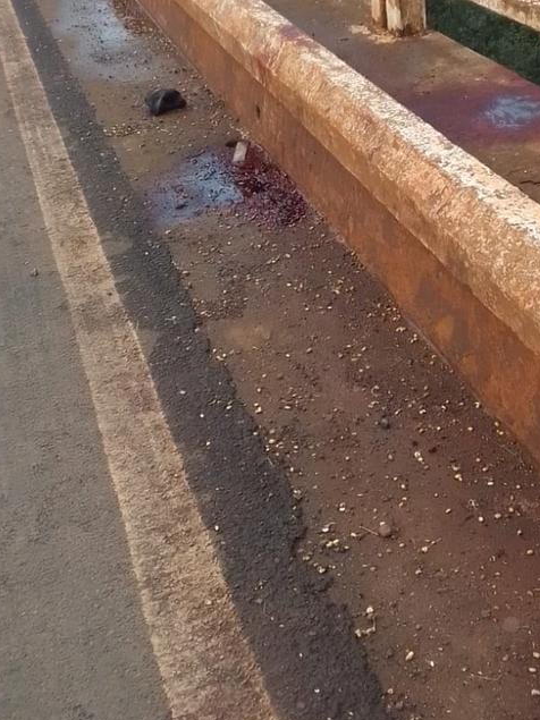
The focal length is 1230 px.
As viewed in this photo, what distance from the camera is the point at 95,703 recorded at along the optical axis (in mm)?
2966

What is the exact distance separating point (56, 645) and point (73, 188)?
3228 millimetres

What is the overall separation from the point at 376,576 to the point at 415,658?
0.31 metres

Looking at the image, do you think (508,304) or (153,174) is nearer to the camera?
(508,304)

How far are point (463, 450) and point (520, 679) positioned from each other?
2.89 ft

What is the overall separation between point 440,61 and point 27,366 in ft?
8.92

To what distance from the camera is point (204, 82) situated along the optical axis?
7.19 metres

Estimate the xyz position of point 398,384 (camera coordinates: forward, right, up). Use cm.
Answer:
(399, 42, -8)

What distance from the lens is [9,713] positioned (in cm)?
297

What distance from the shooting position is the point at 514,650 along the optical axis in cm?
295

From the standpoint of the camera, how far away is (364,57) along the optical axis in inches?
241

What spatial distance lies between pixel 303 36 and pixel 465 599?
309cm

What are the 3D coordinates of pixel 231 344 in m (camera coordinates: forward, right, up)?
(4.37, -0.13, 0.06)

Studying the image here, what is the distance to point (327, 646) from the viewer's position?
3033 millimetres

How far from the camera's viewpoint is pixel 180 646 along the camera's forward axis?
308 cm

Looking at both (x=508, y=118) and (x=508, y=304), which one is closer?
(x=508, y=304)

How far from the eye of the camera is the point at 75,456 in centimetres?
387

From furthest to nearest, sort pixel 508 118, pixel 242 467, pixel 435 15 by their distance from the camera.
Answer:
pixel 435 15 > pixel 508 118 > pixel 242 467

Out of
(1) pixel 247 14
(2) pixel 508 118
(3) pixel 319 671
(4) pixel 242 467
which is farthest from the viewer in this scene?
(1) pixel 247 14

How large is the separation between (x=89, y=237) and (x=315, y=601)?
264 cm

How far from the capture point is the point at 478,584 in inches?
124

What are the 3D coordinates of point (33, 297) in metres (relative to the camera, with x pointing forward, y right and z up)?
(4.90, -0.92, 0.25)

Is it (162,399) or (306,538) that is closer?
(306,538)
